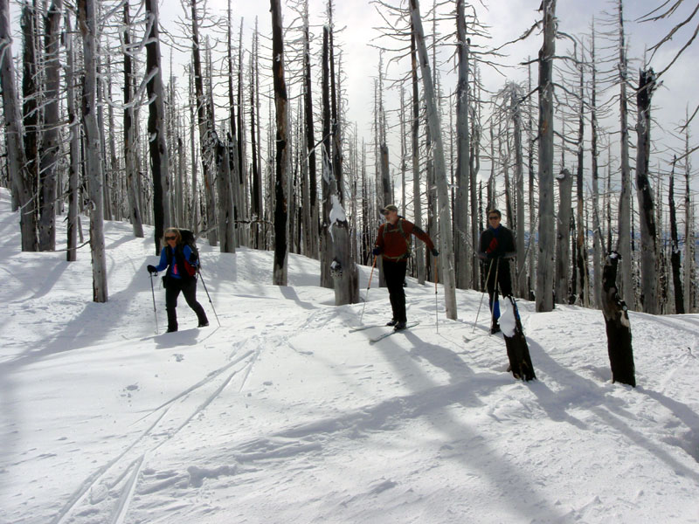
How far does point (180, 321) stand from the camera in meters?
8.12

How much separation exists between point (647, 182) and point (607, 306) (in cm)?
1070

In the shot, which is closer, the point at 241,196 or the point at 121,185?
the point at 241,196

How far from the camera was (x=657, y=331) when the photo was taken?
5.89 metres

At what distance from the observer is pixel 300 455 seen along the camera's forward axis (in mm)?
2697

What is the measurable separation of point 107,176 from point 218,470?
3633 centimetres

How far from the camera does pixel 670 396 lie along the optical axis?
375cm

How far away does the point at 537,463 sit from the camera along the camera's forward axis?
2.62 m

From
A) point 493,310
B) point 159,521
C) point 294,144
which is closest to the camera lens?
point 159,521

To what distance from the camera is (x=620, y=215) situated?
49.0ft

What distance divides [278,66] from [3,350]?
9.71 meters

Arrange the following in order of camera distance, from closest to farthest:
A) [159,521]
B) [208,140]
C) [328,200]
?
[159,521], [328,200], [208,140]

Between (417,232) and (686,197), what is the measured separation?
2616 centimetres

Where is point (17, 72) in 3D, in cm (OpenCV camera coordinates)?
(-1247, -711, 1589)

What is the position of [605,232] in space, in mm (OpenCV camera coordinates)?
(22982, -2632, 38000)

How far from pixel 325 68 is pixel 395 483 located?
1651cm

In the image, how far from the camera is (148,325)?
7898mm

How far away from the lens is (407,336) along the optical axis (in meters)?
5.55

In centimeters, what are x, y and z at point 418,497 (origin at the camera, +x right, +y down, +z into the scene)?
(37, 126, 226)

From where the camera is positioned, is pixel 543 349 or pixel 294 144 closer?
pixel 543 349

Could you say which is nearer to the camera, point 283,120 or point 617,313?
point 617,313

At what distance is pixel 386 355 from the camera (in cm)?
482

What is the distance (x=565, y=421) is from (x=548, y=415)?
0.14m
